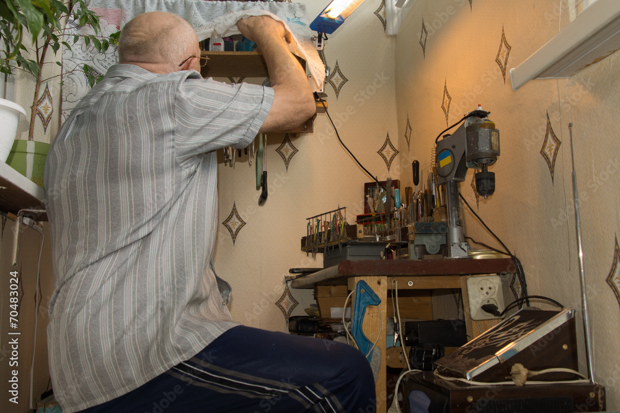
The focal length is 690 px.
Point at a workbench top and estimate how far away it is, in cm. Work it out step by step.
Pixel: (404, 269)
Opposite edges: (291, 282), (514, 264)
Size in pixels = √((514 − 291)² + (282 − 264)²) = 224 px
Real size ≈ 63.4 cm
Depth = focal length × real size / size in pixels = 690 × 63.4 / 224 = 195.3 cm
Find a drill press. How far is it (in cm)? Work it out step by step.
Pixel: (456, 165)
Opposite edges: (450, 257), (478, 106)
Size in pixels = √((478 − 450)² + (257 − 106)²) = 154 px
Real size ≈ 46.0 cm
Depth = focal length × real size / size in pixels = 690 × 46.0 / 154 = 206.1 cm
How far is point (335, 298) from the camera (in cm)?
273.6
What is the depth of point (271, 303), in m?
2.971
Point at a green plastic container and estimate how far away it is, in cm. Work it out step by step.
Pixel: (29, 159)
Opposite edges: (18, 139), (43, 187)
Size in pixels = √((43 − 18)² + (187 − 139)²) = 54 px
Real size ≈ 15.0 cm
Depth = focal length × real size / size in pixels = 690 × 15.0 / 54 = 191.7 cm
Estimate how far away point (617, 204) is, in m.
1.664
